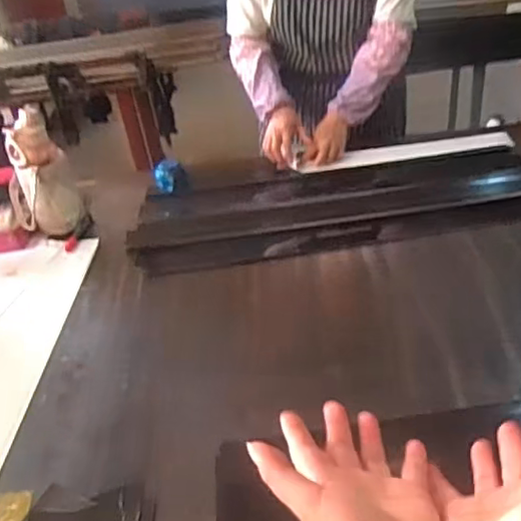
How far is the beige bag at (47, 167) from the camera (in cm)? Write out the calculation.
Edge pixels: (16, 110), (77, 238)
Real span ≈ 31.3 cm
Span in the image = sqrt((77 - 16)^2 + (238 - 110)^2) = 142 px
Focal length ≈ 600 px
Depth = focal length * real span / span in the image = 600 * 31.3 / 142 = 132.3 cm
